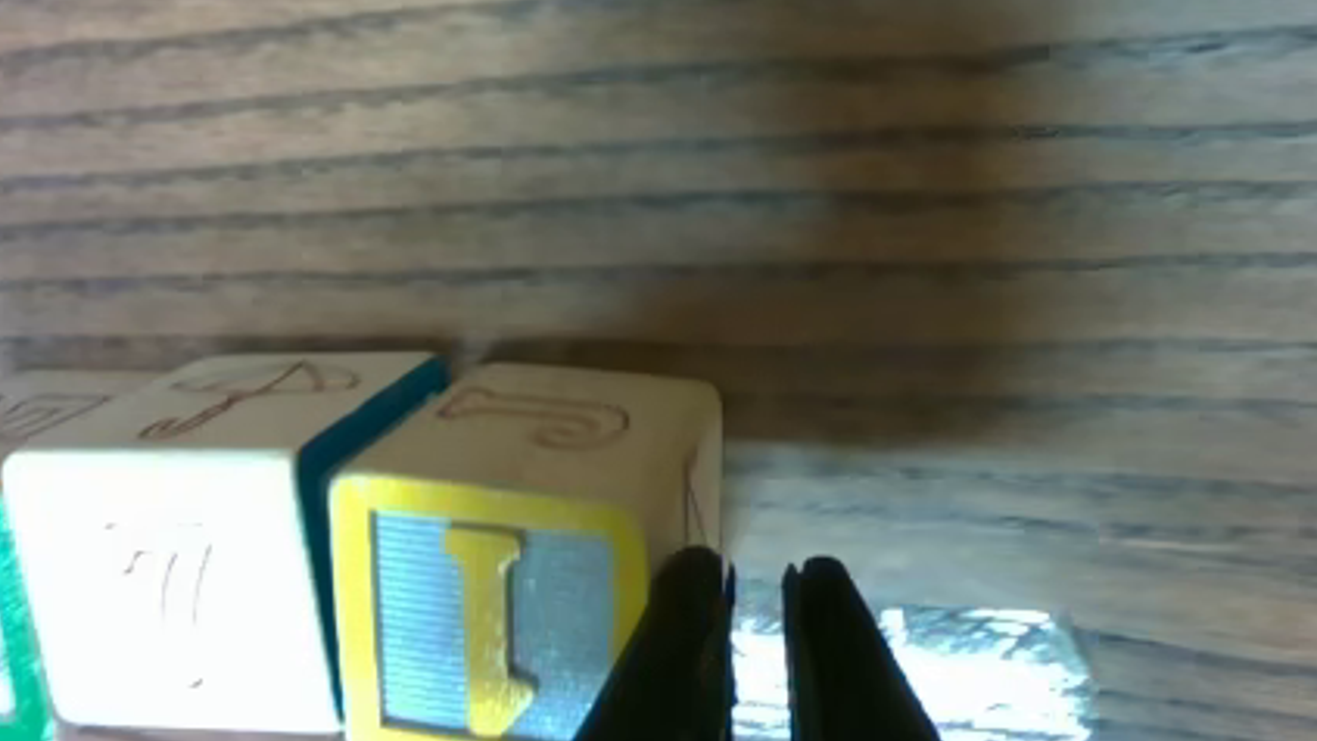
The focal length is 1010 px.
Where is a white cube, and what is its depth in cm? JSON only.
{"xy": [166, 505], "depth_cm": 9.3}
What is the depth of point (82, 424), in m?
0.099
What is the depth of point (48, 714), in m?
0.100
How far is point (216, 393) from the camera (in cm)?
10.7
